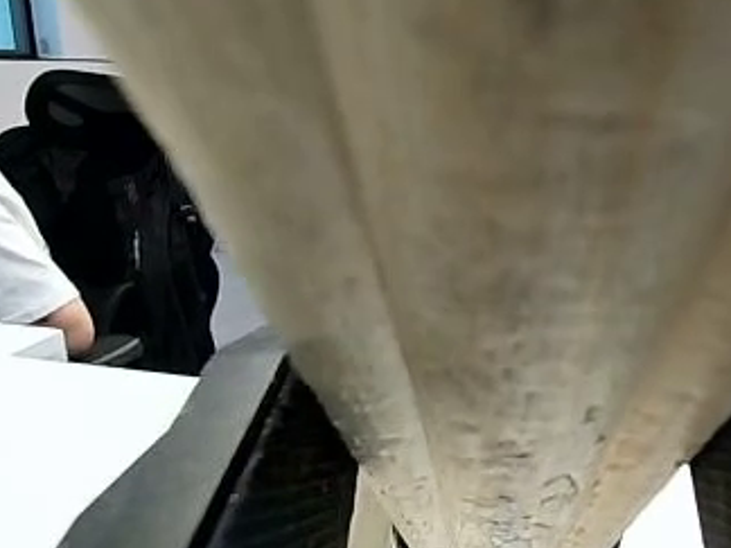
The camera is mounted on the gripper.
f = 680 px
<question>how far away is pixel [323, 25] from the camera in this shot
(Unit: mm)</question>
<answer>About 38 millimetres from the camera.</answer>
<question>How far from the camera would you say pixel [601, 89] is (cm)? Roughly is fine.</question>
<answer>Pixel [601, 89] sits about 4 centimetres away.</answer>
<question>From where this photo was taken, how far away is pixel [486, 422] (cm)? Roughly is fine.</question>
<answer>Close to 6 centimetres.</answer>
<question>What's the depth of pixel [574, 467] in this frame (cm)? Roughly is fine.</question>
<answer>Looks like 7 centimetres.</answer>
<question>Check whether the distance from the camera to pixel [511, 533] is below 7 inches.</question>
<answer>yes</answer>
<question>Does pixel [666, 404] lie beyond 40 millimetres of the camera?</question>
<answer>yes</answer>
